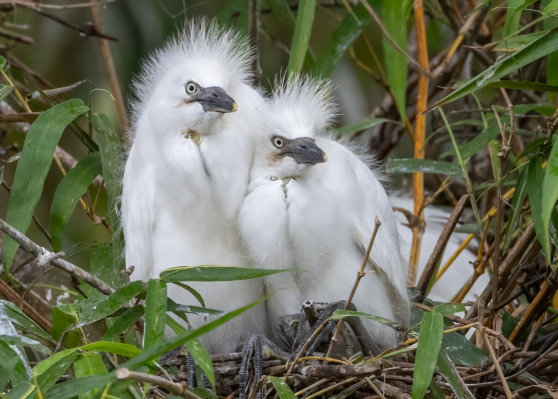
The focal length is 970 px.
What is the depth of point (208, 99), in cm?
84.7
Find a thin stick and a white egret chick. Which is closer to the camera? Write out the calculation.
Thin stick: at (354, 286), depth ≈ 76.3 cm
White egret chick: at (193, 167), depth ≈ 85.5 cm
Comparison: 76.3 < 85.5
Closer: thin stick
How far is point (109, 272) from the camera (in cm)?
94.3
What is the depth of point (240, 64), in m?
0.946
